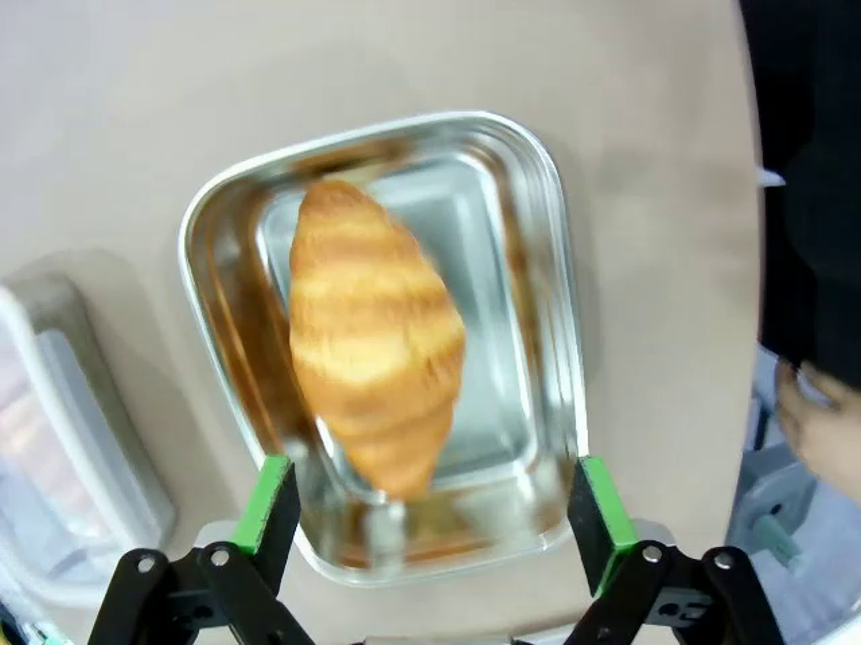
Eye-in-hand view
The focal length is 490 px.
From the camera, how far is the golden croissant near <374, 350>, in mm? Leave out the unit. 168
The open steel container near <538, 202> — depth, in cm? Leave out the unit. 15.7
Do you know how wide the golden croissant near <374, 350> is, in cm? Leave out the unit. 6.7
